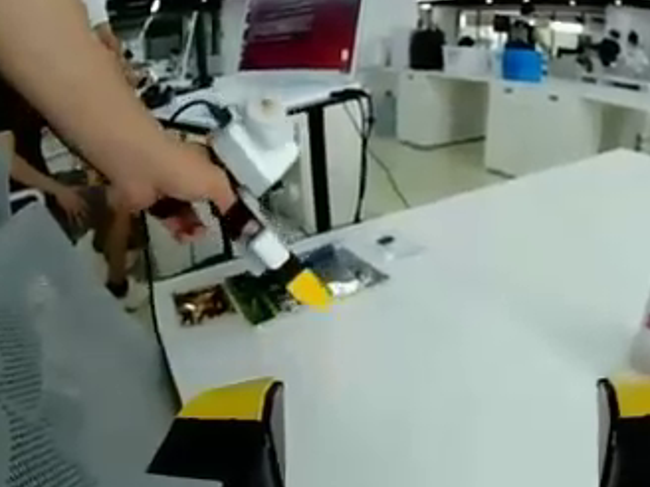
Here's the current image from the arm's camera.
Estimate the true distance between the pouch near (262, 297) and point (643, 301). Reply in plain English.
Answer: Looks like 0.418 m.
What is the Euclidean distance between point (603, 92) and point (474, 454)? Reply in plain English.
Answer: About 3.129 m apart.
camera to point (643, 301) distance pls
Reply in plain English.
Answer: The camera is 0.364 m from point (643, 301).
What's the distance from my viewpoint to the pouch near (262, 297)? Reply in plain English.
Answer: The camera is 0.441 m from the pouch near (262, 297).
what depth is point (248, 292) at
Reply in plain English.
Answer: Its depth is about 0.452 m.
Nearer to camera: point (474, 454), or point (603, 92)? Reply in plain English.
Answer: It's point (474, 454).
